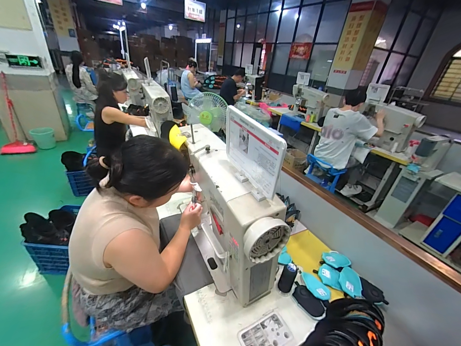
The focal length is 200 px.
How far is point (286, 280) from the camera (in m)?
0.689
